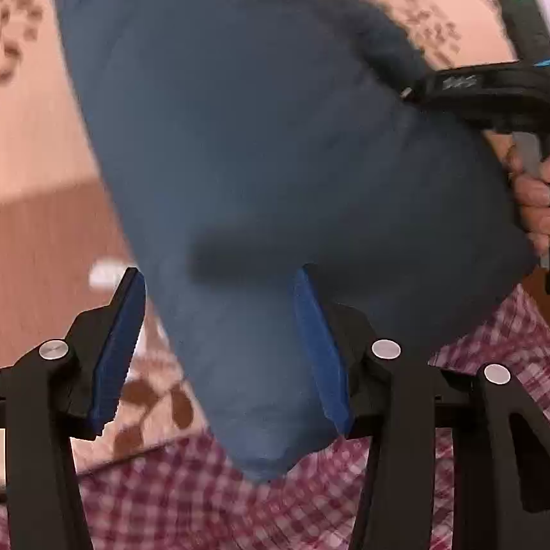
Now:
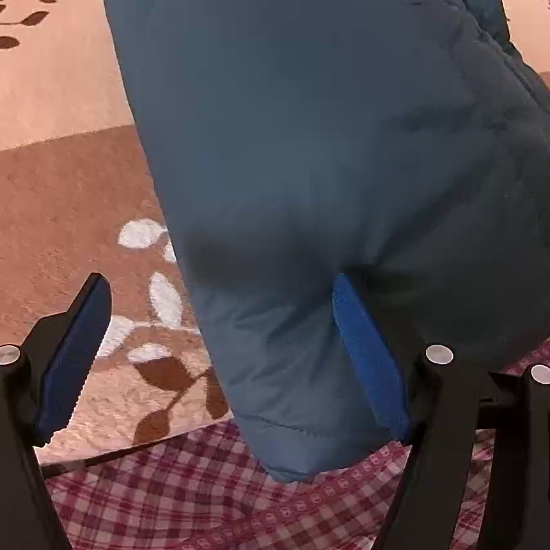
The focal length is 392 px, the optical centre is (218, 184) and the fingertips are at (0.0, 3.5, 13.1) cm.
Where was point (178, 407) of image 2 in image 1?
[148, 421]
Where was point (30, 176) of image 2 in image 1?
[9, 227]
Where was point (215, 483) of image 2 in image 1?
[194, 491]
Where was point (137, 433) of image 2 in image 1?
[115, 446]
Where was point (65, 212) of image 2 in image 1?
[42, 259]
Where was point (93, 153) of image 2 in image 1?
[63, 204]
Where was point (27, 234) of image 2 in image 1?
[10, 278]
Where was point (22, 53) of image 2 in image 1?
out of view
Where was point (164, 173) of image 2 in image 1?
[133, 212]
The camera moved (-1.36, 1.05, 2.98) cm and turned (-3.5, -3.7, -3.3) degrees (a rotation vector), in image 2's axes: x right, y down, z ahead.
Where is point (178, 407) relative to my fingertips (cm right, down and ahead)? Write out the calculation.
Match in image 1: (148, 421)
Lens distortion: too large to triangulate
Depth by eye ≈ 16.2 cm
Right of the camera ≈ -1.9 cm
Down from the camera ≈ 10.5 cm
From the fingertips = (right, down, depth) - fingertips = (-1.9, 10.5, 16.2) - (0.0, 3.5, 13.1) = (-1.9, 7.0, 3.1) cm
Between the fingers? no
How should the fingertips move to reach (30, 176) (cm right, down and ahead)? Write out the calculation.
Match in image 1: (9, 227)
Lens distortion: too large to triangulate
Depth by eye ≈ 20.5 cm
Right of the camera ≈ -10.7 cm
Down from the camera ≈ -0.4 cm
From the fingertips = (right, down, depth) - fingertips = (-10.7, -0.4, 20.5) - (0.0, 3.5, 13.1) = (-10.7, -3.9, 7.4) cm
Between the fingers? no
